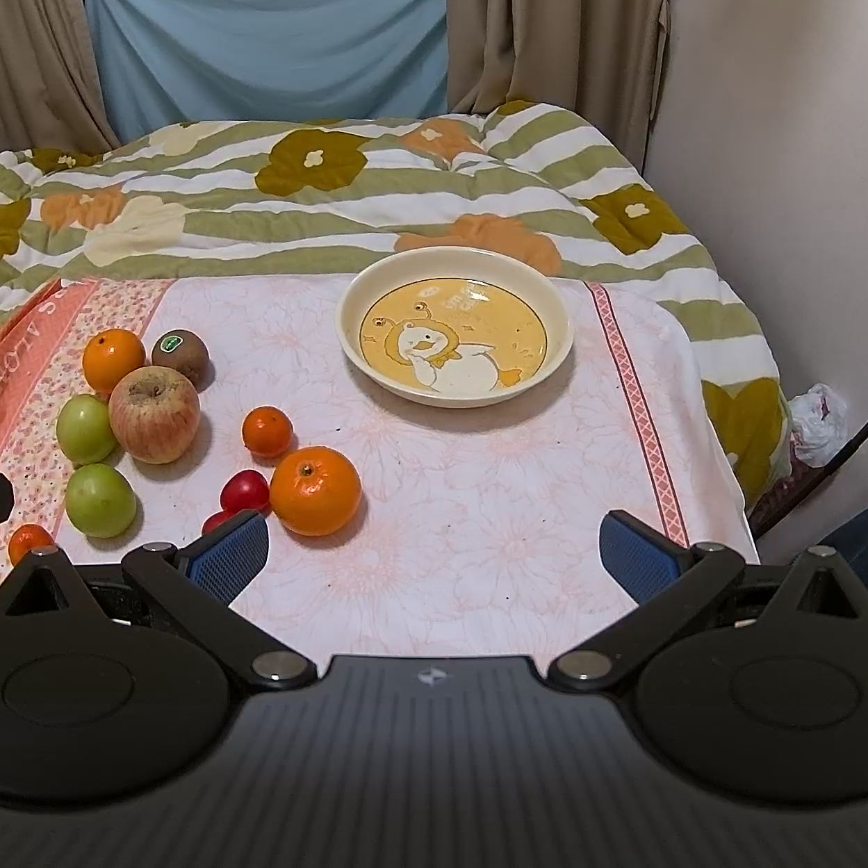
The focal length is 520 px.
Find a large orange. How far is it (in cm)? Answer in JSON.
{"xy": [316, 484], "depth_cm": 30.9}
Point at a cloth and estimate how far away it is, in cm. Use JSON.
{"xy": [575, 38], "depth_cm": 112.6}
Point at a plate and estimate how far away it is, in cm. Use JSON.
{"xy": [447, 326], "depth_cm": 45.9}
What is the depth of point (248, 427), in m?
0.354
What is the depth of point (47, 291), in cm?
49.6
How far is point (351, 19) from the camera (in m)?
1.258
